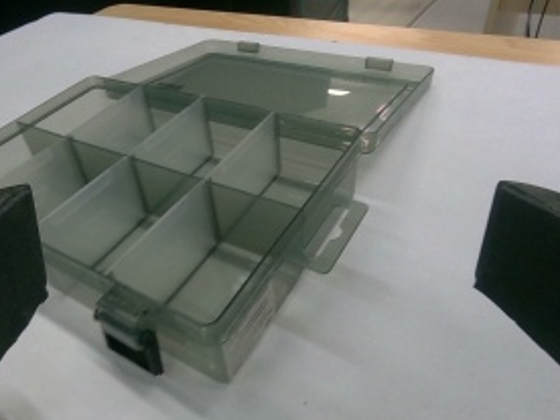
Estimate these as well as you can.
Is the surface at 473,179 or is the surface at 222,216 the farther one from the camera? surface at 473,179
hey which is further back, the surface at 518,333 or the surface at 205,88 surface at 205,88
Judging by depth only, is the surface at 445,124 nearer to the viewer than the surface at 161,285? Nope.
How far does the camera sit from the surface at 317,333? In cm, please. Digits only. 18.3
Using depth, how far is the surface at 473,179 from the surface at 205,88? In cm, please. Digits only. 20.5
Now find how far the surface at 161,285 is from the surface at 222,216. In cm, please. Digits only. 4.3
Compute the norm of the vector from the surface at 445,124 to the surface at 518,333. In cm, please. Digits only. 15.2
